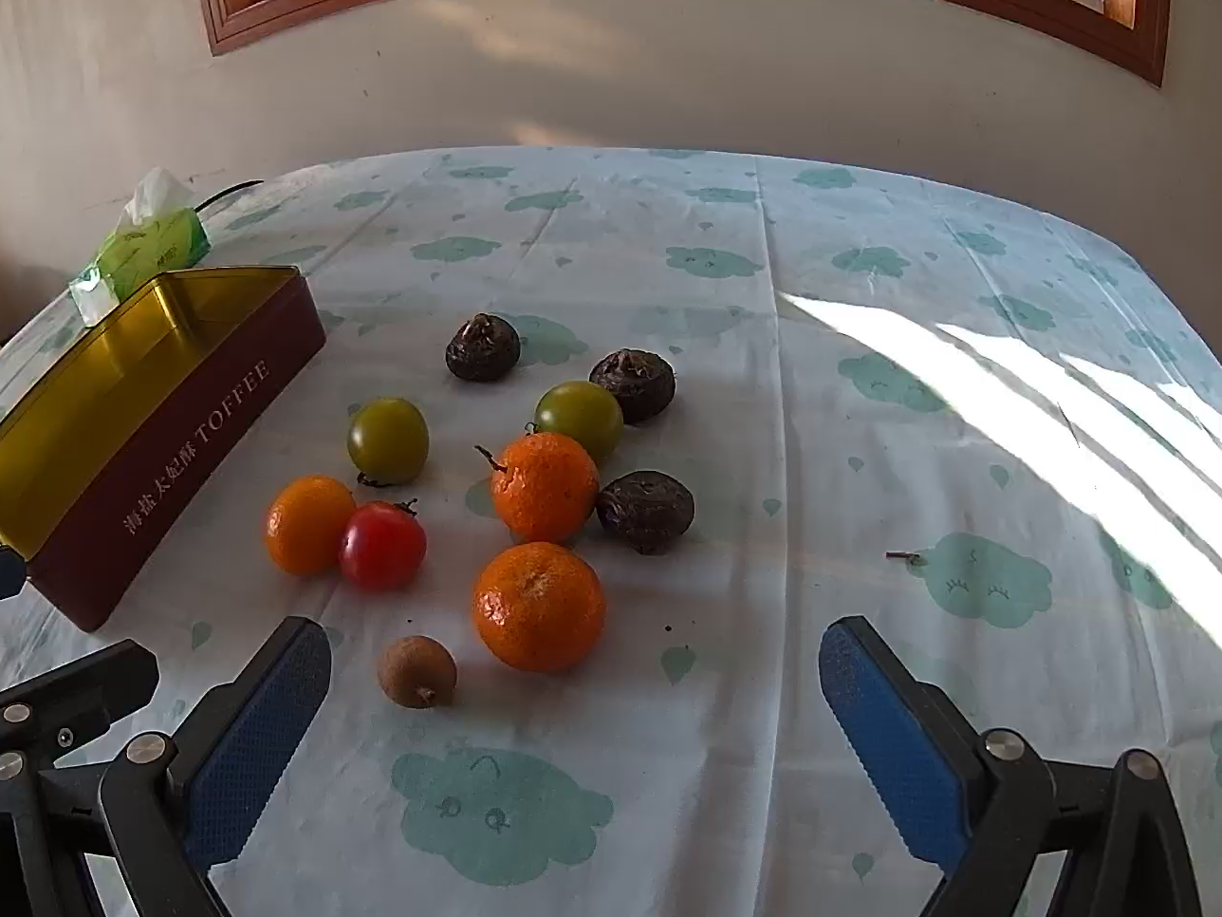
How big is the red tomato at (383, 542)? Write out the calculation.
Actual size ~ 3.2 cm
Edge pixels: (383, 502), (383, 589)
Apparent size = 589 - 502 = 87 px
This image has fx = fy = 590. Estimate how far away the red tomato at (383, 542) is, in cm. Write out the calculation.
Distance = focal length * actual size / apparent size = 590 * 3.2 / 87 = 21.7 cm
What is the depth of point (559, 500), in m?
0.202
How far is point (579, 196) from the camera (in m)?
0.471
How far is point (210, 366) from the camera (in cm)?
25.3
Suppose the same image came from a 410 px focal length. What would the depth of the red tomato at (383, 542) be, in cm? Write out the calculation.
Distance = focal length * actual size / apparent size = 410 * 3.2 / 87 = 15.1 cm
